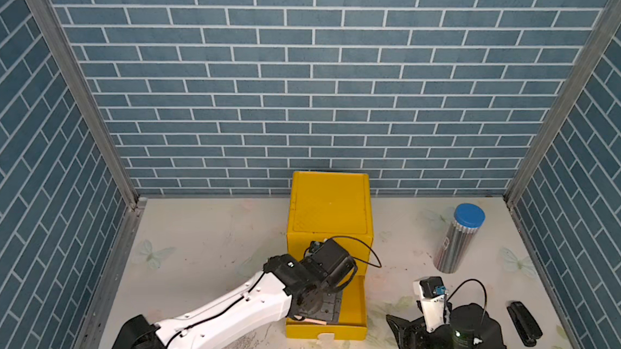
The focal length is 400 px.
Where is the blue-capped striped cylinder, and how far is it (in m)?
(454, 246), 0.982 m
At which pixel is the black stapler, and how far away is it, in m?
(529, 330), 0.925 m
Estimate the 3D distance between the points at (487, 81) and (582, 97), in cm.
23.2
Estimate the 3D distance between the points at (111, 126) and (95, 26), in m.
0.264
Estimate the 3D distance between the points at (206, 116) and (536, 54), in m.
0.820
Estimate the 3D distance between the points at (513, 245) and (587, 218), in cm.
21.6
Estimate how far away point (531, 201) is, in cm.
118.9
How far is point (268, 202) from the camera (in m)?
1.253
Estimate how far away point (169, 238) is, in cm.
113.1
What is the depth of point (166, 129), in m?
1.090
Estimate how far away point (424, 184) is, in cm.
124.4
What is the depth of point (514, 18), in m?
0.873
